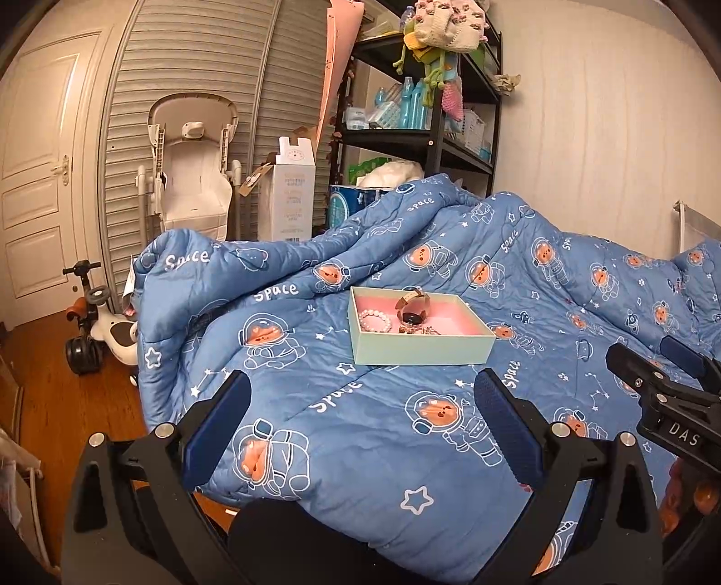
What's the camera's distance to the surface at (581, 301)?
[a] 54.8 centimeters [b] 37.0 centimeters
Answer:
a
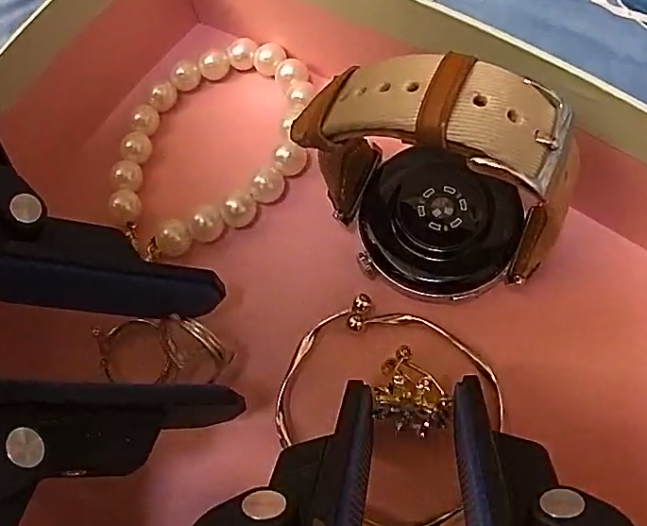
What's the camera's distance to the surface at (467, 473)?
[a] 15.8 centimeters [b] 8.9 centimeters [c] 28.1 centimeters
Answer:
b
